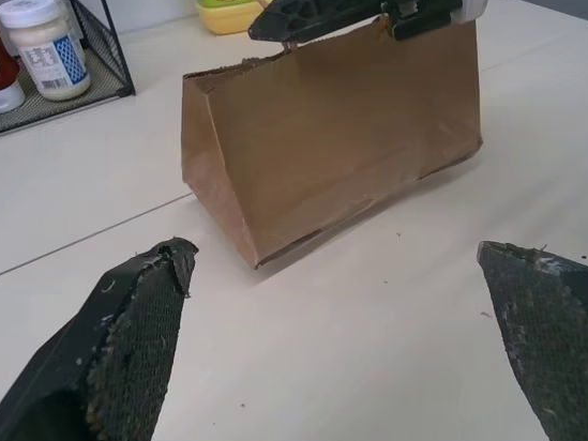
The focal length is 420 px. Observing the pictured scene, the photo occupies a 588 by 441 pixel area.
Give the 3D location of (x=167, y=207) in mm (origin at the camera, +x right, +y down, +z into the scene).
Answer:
(-104, -11, 351)

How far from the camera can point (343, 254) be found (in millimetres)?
305

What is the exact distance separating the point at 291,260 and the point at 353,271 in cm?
4.5

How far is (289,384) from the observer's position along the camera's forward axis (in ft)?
0.783

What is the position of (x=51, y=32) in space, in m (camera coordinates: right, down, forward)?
(-0.254, -0.198, 0.441)

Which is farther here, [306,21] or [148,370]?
[306,21]

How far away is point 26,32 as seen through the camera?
1.414ft

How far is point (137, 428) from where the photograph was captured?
0.228 ft

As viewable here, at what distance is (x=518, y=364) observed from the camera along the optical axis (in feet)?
0.275

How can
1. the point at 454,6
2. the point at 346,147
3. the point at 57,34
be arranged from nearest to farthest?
the point at 454,6, the point at 346,147, the point at 57,34

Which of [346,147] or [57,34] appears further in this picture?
[57,34]

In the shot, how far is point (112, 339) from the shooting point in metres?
0.064

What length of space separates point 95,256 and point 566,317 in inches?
12.49

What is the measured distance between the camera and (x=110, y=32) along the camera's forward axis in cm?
46.9

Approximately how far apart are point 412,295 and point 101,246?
234 millimetres

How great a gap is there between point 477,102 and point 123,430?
0.325m

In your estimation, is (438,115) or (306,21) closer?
(306,21)

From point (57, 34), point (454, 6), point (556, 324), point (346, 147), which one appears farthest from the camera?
point (57, 34)

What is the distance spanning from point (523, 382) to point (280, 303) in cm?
20.5

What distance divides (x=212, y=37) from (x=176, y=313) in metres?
0.591

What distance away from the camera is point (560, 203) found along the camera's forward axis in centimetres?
33.0

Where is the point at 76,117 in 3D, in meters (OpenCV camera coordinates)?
(-0.241, -0.115, 0.469)

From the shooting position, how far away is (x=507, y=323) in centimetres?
8.9
